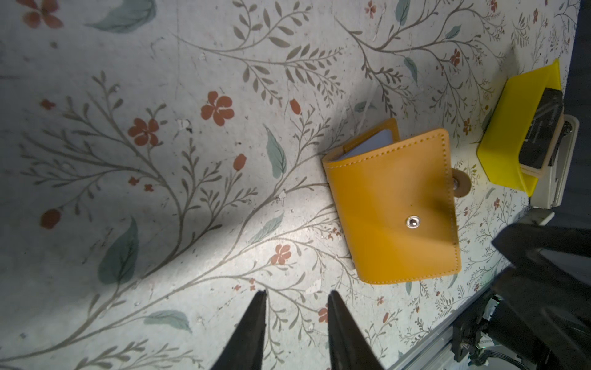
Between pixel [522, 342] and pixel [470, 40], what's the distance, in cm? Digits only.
39.6
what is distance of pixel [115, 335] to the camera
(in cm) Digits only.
10.5
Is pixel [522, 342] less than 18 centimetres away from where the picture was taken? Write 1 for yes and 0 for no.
0
